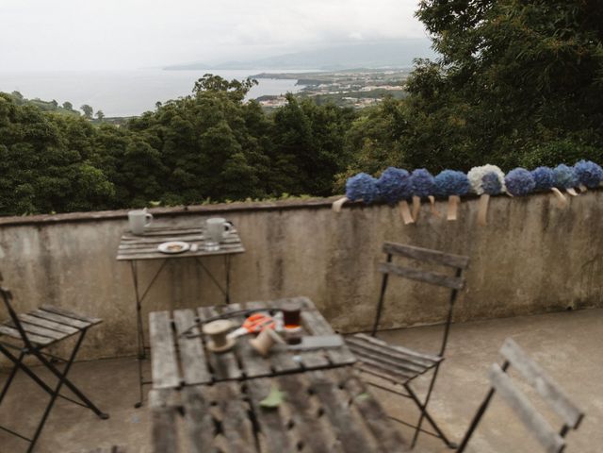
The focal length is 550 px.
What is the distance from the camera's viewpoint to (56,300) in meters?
3.84

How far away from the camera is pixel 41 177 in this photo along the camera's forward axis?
2561 centimetres

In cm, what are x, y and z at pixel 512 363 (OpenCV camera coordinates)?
(75, 49, 198)

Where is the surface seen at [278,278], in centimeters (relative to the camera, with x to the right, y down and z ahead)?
(-17, 40, 418)

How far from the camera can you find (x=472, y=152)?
13.4m

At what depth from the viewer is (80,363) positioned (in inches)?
156

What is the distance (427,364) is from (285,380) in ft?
3.42

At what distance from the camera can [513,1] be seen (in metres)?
10.1

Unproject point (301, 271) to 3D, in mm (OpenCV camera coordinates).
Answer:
(-4, 340, 4199)

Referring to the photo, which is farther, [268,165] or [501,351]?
[268,165]

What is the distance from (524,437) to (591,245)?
2.23 meters

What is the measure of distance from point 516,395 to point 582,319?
3.23 meters

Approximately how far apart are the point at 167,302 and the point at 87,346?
647 mm

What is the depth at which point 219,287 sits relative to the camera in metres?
3.95

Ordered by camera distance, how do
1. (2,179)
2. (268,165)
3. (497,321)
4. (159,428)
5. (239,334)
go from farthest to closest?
(268,165), (2,179), (497,321), (239,334), (159,428)

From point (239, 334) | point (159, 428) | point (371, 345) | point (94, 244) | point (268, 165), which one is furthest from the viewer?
point (268, 165)

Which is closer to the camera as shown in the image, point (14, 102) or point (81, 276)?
point (81, 276)

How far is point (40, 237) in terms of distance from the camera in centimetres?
372

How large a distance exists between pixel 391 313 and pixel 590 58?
303 inches

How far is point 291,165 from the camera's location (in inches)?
1363

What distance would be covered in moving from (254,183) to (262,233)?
2878cm

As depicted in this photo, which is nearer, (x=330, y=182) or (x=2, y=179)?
(x=2, y=179)

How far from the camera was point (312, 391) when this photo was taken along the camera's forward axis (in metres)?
2.03
